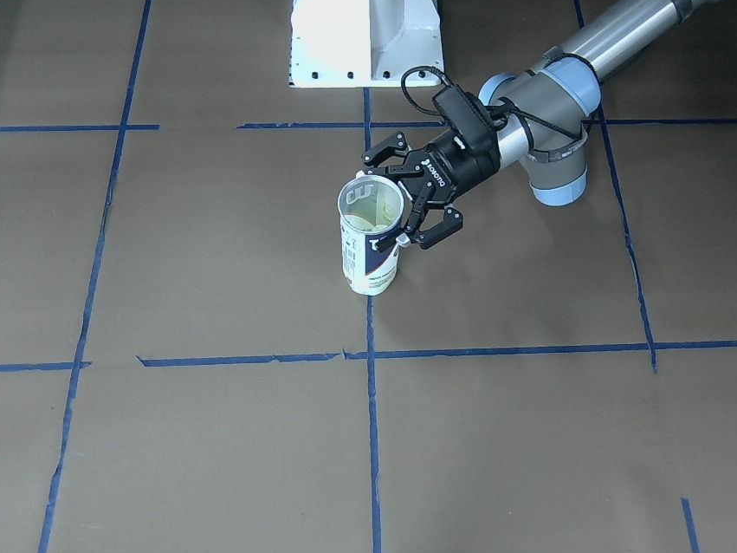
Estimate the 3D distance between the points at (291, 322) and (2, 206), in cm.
47.6
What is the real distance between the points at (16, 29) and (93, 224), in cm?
44.2
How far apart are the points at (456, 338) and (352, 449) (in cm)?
20.8
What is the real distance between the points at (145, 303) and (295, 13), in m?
0.556
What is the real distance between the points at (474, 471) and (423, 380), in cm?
13.6
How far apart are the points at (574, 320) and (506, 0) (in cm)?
63.8
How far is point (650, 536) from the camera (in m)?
0.747
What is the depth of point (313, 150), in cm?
97.1
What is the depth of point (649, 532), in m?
0.747
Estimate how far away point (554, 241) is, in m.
0.922
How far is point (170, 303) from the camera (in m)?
0.848
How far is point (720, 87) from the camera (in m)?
1.066
